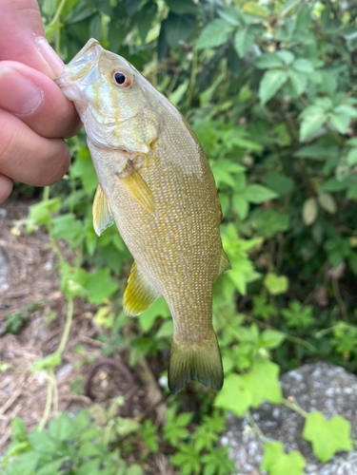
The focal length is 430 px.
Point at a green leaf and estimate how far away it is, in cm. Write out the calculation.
Location: (250, 388)
Edge pixels: (216, 406), (278, 373)
Span in the image = sqrt((278 - 216)^2 + (406 - 373)^2) = 70 px
Actual span ≈ 5.2 cm
Distance = focal length * actual span / span in the image = 430 * 5.2 / 70 = 31.9 cm
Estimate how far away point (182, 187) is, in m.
0.195
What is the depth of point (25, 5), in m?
0.181
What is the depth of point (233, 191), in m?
0.360
